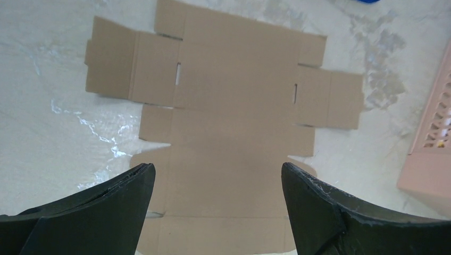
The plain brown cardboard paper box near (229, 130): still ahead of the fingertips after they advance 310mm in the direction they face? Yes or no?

No

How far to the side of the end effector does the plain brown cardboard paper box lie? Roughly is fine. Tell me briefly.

Maybe 9mm to the right.

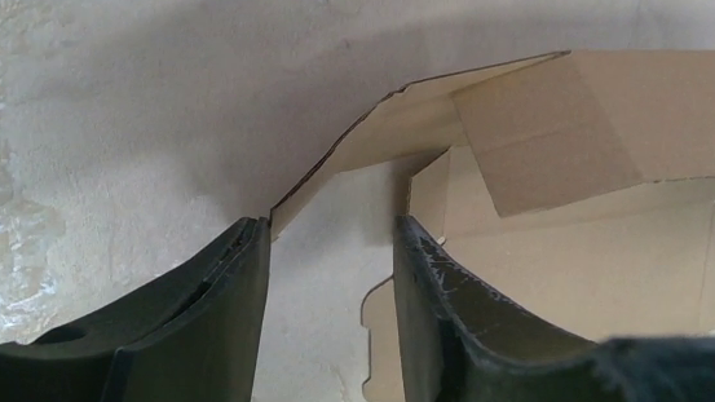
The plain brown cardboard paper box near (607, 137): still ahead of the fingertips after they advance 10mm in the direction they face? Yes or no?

Yes

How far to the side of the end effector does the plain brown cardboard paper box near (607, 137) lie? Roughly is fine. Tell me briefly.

Maybe 76mm to the right.

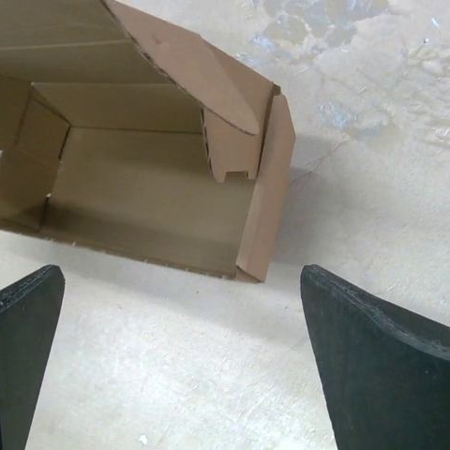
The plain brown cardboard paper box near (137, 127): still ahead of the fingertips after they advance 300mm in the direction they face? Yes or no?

No

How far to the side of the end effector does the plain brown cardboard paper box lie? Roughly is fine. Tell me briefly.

Maybe 32mm to the left.

